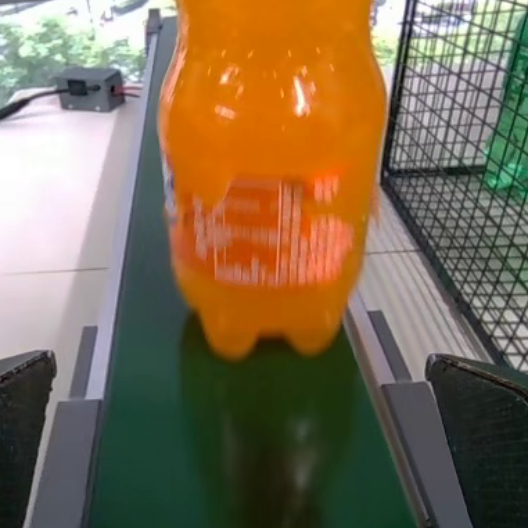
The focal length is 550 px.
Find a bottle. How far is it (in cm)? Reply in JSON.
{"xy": [273, 108], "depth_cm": 14.0}
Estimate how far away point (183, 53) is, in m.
0.150
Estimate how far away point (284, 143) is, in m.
0.144
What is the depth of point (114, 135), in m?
0.525
